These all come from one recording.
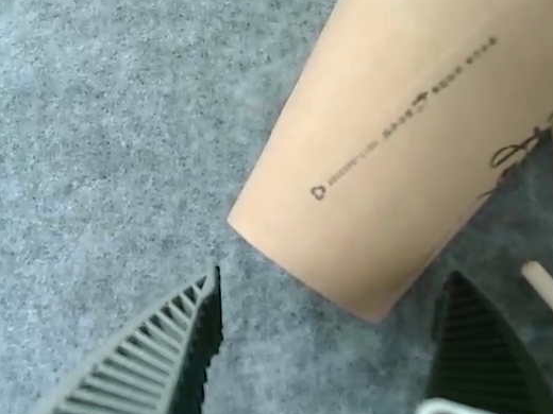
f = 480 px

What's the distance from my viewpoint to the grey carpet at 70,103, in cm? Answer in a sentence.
The depth of the grey carpet at 70,103 is 19.8 centimetres.
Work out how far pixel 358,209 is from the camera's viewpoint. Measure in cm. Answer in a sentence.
Pixel 358,209 appears at a camera distance of 10.9 centimetres.
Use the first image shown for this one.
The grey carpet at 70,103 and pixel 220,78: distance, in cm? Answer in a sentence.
Between the grey carpet at 70,103 and pixel 220,78, the distance is 6.6 centimetres.
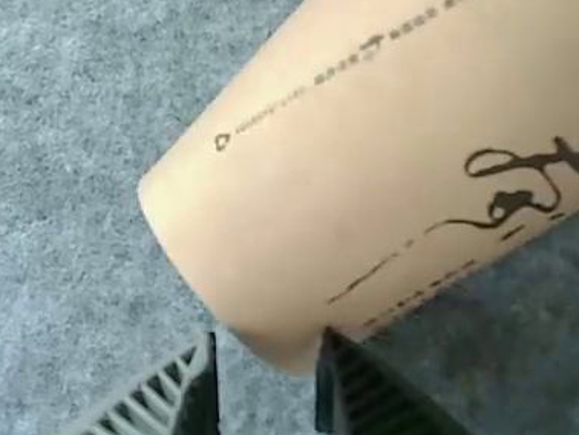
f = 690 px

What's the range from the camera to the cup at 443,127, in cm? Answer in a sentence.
Seen from the camera, the cup at 443,127 lies at a depth of 11.1 centimetres.
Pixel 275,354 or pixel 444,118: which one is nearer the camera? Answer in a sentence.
Out of pixel 275,354 and pixel 444,118, closest to the camera is pixel 444,118.
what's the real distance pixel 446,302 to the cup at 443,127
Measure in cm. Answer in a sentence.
As the crow flies, pixel 446,302 to the cup at 443,127 is 5.7 centimetres.
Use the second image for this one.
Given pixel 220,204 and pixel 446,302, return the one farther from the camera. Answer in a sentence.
Between pixel 220,204 and pixel 446,302, the greater distance from the camera belongs to pixel 446,302.
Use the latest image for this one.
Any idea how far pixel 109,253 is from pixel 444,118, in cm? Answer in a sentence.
The estimated distance from pixel 444,118 to pixel 109,253 is 10.3 centimetres.
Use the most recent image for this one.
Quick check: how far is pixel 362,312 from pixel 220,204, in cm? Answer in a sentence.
In the real scene, pixel 362,312 and pixel 220,204 are separated by 3.3 centimetres, point to point.
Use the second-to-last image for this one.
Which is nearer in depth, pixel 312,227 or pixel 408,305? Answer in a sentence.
Looking at pixel 312,227 and pixel 408,305, the camera sits closer to pixel 312,227.
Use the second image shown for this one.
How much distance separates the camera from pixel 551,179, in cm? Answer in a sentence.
Along the camera's viewing axis, pixel 551,179 is 11.4 centimetres out.
